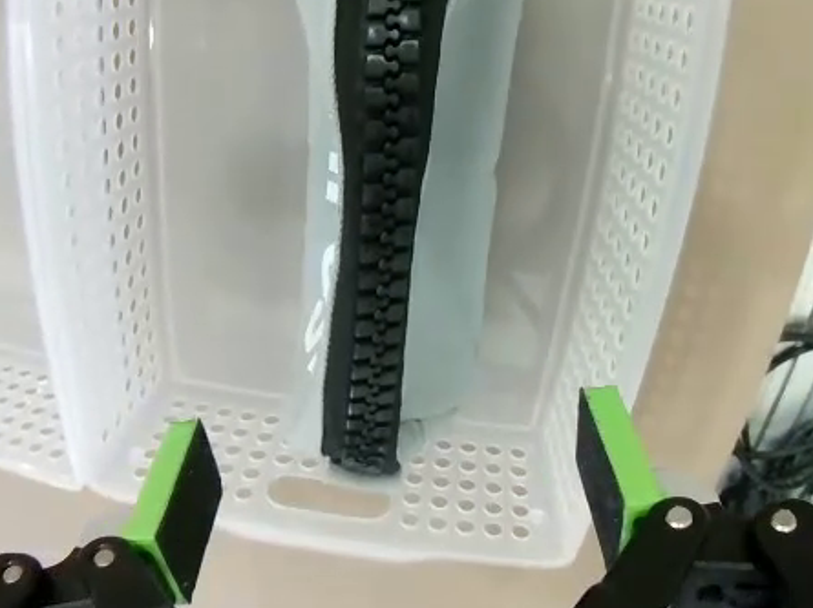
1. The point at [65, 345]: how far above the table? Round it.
7 centimeters
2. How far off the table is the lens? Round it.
26 centimeters
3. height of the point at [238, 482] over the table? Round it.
6 centimeters
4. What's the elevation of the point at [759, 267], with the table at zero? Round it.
0 centimeters
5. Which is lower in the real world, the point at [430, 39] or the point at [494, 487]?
The point at [494, 487]
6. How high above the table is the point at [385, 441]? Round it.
9 centimeters
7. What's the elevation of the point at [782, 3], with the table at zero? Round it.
0 centimeters
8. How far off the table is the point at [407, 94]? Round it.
10 centimeters
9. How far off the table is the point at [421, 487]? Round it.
4 centimeters
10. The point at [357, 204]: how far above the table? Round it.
10 centimeters
